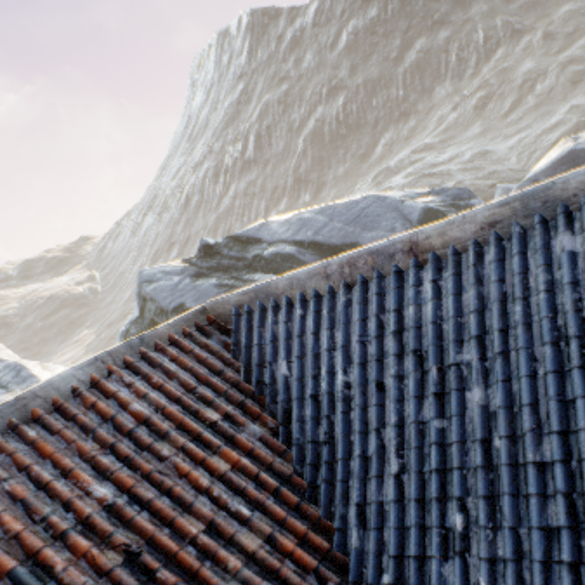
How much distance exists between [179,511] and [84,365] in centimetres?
170

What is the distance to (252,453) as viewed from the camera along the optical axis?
16.2 ft

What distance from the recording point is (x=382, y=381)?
4.51 meters

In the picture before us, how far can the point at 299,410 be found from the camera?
16.6ft

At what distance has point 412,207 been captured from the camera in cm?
2139

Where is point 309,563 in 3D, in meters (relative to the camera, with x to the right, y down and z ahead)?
(0.14, 2.08, 4.10)

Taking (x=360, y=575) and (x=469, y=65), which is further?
(x=469, y=65)

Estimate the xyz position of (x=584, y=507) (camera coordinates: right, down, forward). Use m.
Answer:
(1.78, 1.32, 3.05)

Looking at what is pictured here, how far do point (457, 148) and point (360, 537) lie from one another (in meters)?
60.1

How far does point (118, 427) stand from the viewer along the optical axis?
4920 mm

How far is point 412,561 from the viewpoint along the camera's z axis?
12.2 ft

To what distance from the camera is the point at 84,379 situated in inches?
207

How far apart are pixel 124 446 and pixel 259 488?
1.15 metres

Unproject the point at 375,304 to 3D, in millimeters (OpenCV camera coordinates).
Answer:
(741, 117, 4786)

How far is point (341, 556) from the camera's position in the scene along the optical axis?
4.19 m

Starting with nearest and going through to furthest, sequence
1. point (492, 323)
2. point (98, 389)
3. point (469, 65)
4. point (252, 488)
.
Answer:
point (492, 323) → point (252, 488) → point (98, 389) → point (469, 65)

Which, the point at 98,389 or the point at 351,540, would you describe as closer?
the point at 351,540

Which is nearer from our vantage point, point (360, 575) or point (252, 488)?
point (360, 575)

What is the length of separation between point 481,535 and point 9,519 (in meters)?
3.22

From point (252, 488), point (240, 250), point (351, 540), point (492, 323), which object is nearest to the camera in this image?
point (492, 323)

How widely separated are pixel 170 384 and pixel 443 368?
8.80ft

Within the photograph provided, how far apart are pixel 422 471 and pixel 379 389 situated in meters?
0.79

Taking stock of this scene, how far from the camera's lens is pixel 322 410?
492 centimetres
